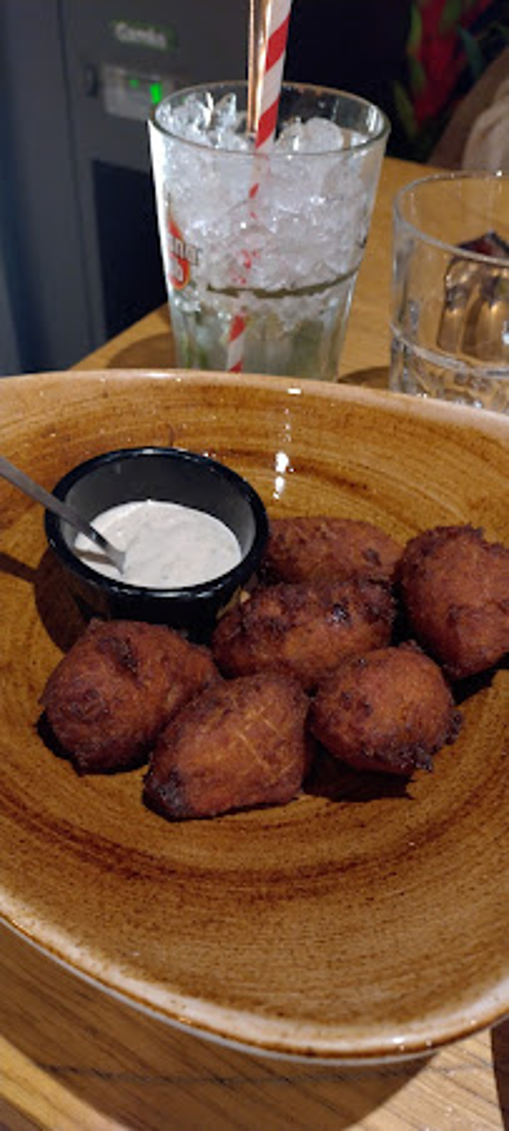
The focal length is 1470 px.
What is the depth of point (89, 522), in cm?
43.5
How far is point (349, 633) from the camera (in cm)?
40.1
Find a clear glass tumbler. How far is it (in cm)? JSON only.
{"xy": [264, 224], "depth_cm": 49.1}
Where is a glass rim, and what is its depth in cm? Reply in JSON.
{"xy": [274, 154], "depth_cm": 47.9}
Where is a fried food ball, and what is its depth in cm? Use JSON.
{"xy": [304, 628], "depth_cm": 40.1}
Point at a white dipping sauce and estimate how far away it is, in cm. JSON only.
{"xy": [161, 545], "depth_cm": 43.3}
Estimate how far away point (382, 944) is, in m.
0.332
